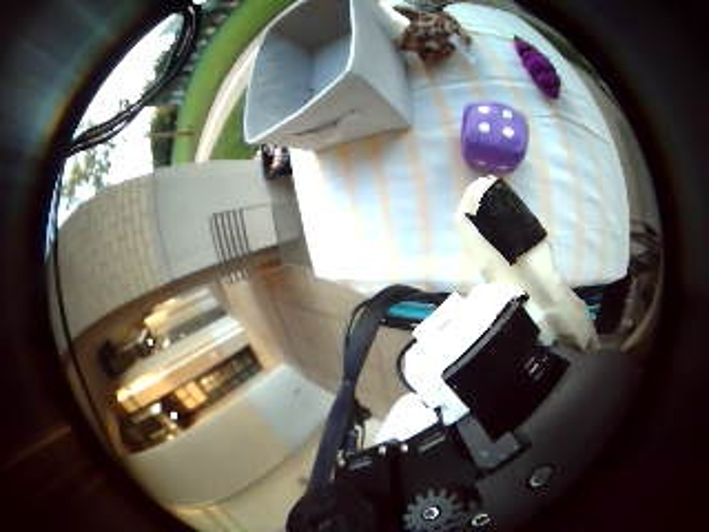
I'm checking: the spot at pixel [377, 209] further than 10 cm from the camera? Yes.
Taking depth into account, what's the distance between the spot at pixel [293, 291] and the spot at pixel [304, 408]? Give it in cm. About 238.4 cm.
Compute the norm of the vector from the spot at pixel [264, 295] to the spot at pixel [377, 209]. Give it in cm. About 298.7 cm.
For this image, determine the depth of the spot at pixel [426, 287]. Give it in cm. About 28.4 cm.
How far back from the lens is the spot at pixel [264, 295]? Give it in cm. About 272.9 cm.
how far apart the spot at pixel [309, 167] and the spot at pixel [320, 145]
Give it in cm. About 7.7 cm.
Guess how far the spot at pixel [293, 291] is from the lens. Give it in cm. About 207.5 cm.
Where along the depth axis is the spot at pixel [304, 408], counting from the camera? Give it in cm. About 241.1 cm.
